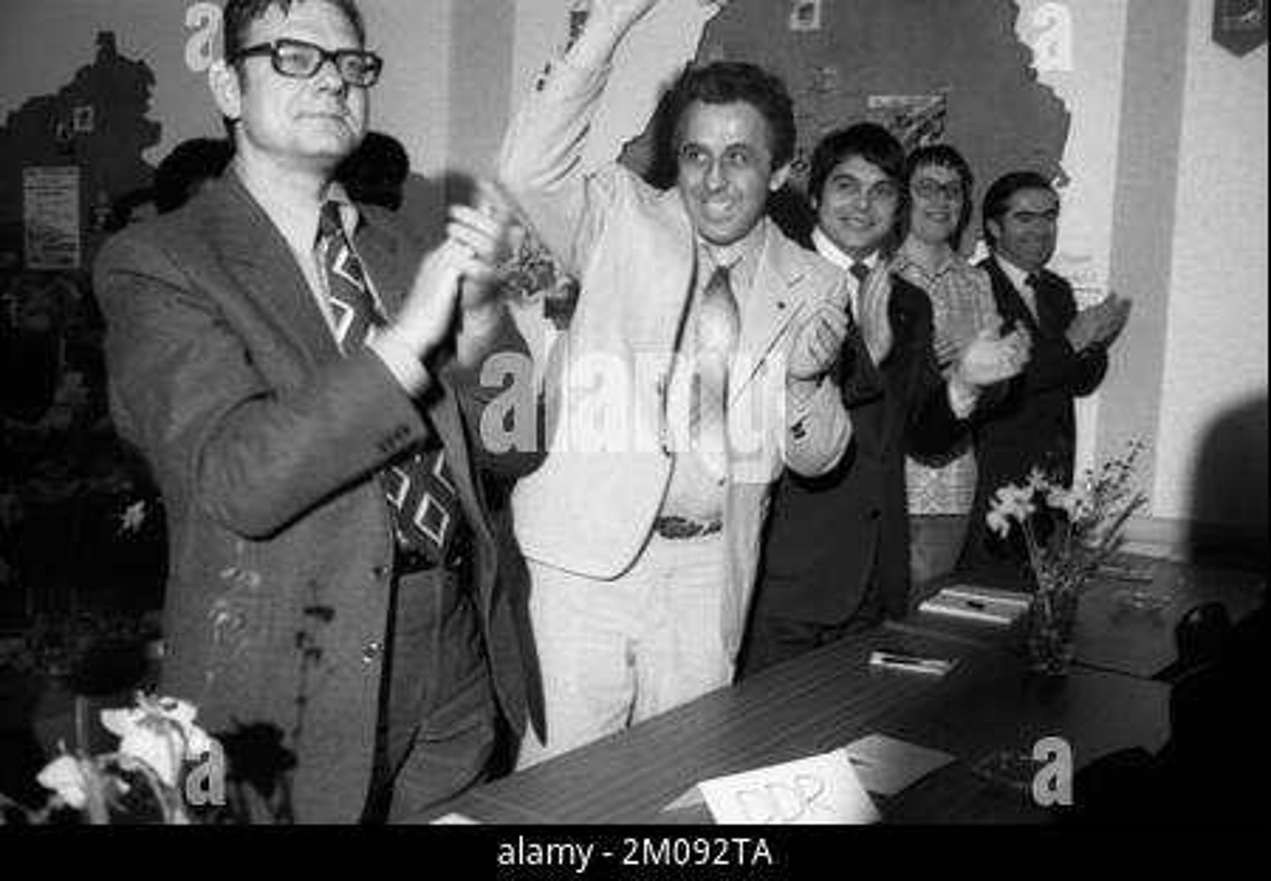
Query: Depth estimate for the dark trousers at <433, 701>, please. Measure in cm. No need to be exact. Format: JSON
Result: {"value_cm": 195}
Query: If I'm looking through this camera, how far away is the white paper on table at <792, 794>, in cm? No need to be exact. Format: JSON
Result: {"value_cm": 175}
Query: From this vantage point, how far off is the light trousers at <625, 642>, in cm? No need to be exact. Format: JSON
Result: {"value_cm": 234}
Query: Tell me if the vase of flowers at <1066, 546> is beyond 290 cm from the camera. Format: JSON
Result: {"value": false}
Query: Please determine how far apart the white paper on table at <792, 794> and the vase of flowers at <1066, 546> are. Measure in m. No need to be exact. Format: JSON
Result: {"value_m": 0.73}
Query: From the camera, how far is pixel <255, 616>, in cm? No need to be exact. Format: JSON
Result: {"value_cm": 181}
